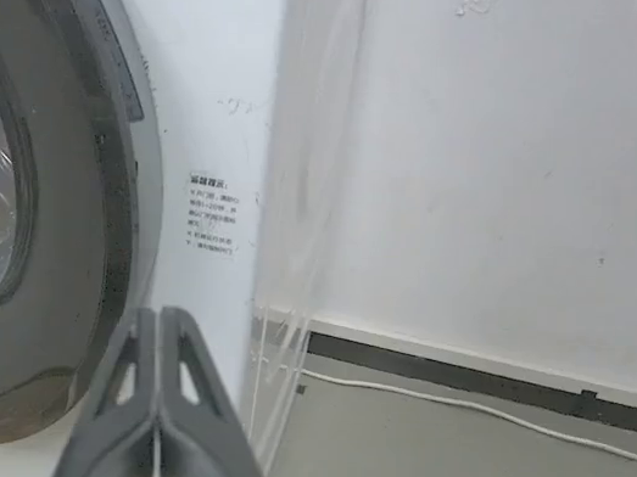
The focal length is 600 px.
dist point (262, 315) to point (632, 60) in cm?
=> Approx. 57.8 cm
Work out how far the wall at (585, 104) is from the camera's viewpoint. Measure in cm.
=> Approx. 80.8 cm
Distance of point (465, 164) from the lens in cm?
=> Approx. 85.4 cm
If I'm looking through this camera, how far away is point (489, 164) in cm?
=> Approx. 85.0 cm
